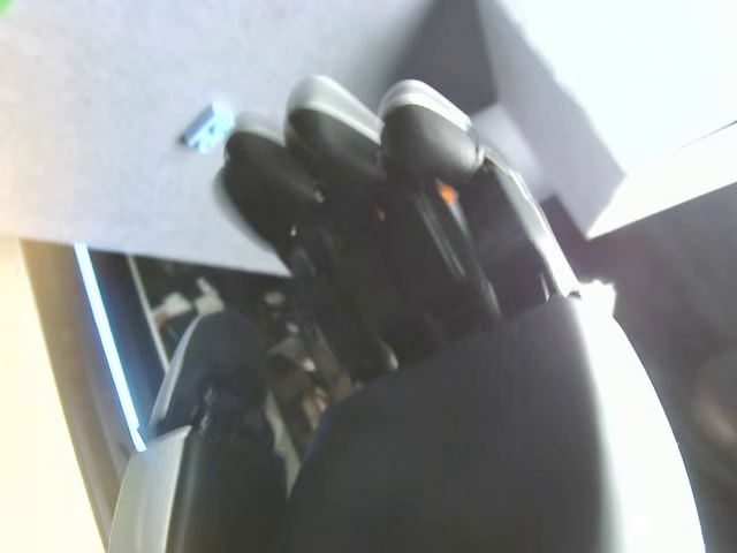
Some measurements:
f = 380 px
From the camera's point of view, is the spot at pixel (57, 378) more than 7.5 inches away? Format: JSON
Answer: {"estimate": true}
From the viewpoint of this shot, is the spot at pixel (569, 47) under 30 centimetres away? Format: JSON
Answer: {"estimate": true}
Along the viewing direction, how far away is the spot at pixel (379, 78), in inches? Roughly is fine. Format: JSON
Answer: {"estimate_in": 11}
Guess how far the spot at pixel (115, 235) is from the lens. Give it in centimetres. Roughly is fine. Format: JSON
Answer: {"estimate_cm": 31}
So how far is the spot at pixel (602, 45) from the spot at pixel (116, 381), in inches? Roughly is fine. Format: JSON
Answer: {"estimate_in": 23}
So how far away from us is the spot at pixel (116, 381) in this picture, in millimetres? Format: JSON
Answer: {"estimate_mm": 480}
